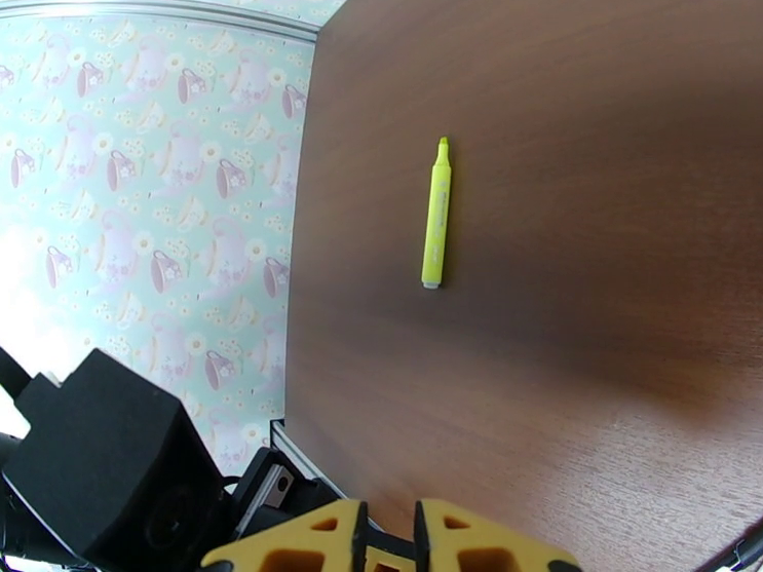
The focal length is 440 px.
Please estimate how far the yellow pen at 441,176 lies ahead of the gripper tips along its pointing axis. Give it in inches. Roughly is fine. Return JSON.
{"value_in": 11}
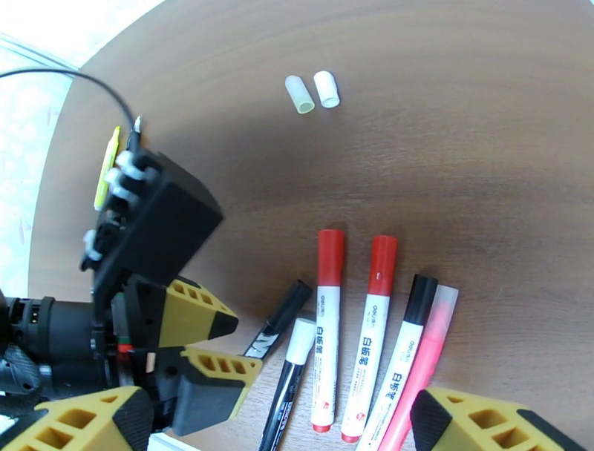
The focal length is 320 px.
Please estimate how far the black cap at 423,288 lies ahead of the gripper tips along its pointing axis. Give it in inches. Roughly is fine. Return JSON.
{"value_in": 4}
